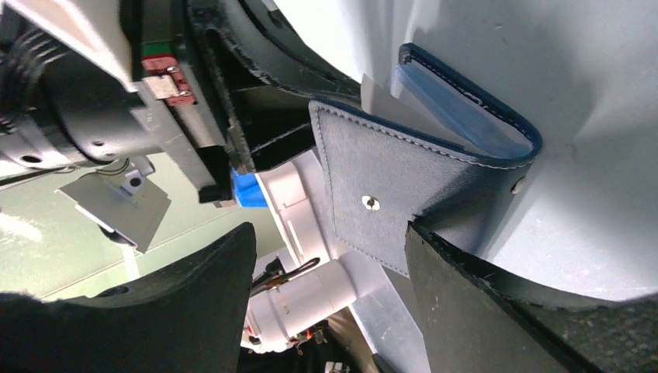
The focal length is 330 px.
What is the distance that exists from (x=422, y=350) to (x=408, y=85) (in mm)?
279

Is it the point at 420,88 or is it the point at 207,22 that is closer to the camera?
the point at 207,22

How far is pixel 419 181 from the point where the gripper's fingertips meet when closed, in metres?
0.047

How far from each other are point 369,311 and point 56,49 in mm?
479

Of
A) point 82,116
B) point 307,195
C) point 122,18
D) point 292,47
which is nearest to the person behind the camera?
point 122,18

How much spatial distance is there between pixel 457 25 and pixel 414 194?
62 millimetres

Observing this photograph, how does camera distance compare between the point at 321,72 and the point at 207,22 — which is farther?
the point at 321,72

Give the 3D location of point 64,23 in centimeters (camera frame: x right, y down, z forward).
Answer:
(-6.7, -4.1, 8.3)

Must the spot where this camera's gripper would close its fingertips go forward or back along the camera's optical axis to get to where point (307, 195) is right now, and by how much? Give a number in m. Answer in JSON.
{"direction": "forward", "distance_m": 0.398}

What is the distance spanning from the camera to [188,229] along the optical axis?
64.37 inches

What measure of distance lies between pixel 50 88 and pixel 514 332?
0.151 meters

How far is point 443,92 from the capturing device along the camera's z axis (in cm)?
12.9

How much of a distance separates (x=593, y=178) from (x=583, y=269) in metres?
0.035

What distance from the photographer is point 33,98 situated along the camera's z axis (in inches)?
4.39

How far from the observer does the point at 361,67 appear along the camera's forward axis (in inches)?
7.78

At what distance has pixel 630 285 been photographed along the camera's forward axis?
0.319 feet

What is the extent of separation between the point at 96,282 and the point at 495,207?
1.755 meters

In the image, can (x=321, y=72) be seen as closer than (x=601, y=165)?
No

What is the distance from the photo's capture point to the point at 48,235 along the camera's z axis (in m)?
1.227

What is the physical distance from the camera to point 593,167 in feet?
0.303

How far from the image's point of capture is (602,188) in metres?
0.093

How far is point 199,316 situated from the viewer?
0.082m

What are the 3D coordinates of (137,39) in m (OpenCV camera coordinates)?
(-0.054, -0.041, 0.092)

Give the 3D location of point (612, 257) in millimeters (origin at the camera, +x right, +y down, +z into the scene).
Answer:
(84, 21, 98)

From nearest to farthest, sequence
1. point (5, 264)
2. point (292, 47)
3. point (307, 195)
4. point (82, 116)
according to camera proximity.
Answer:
1. point (82, 116)
2. point (292, 47)
3. point (307, 195)
4. point (5, 264)

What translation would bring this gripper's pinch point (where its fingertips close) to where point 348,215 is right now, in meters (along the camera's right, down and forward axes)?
(0.009, -0.004, 0.012)

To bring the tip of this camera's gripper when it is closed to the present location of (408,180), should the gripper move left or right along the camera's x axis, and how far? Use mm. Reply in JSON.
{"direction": "right", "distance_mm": 29}
